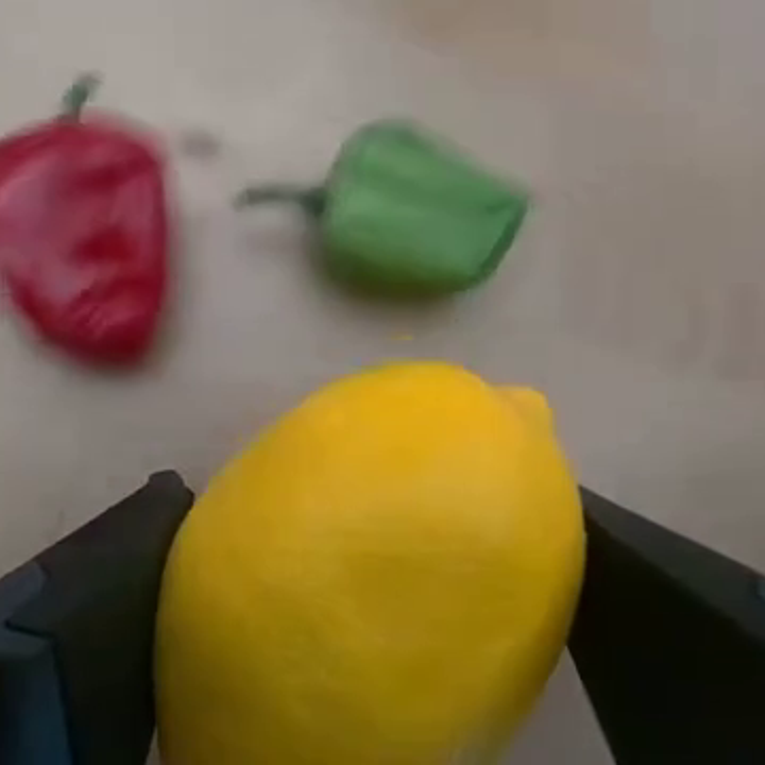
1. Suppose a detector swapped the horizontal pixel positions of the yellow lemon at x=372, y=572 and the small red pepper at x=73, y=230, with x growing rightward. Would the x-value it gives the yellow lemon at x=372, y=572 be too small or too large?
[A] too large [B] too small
[B]
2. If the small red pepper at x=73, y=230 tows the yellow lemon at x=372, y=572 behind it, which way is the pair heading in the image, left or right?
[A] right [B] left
[B]
